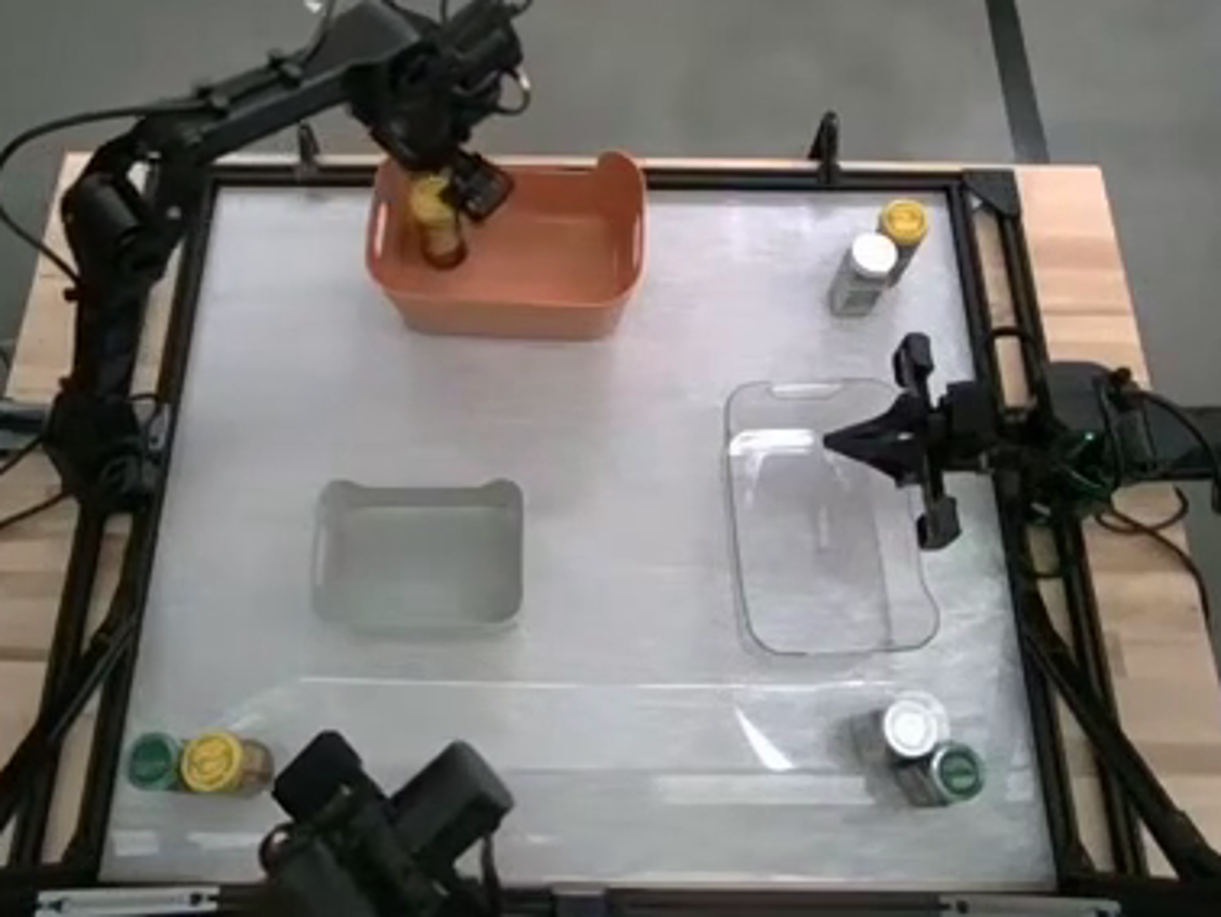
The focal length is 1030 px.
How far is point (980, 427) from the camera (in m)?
0.797
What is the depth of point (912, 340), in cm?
88.4
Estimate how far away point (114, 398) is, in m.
0.890
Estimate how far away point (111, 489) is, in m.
0.952
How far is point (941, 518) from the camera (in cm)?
82.0
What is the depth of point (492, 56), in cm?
88.5
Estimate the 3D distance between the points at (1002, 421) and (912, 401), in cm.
7.3
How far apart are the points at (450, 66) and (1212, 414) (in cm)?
70.1
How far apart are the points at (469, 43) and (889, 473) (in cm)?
51.5
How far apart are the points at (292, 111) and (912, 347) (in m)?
0.544
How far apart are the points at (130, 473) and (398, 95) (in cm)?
43.7
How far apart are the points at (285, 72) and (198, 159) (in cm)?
9.6
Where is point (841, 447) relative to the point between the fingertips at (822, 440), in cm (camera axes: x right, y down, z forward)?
1.4, 0.5, -1.0
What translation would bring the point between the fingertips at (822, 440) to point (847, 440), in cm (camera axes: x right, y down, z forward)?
2.0, -0.1, -0.9
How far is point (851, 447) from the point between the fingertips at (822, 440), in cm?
2.5
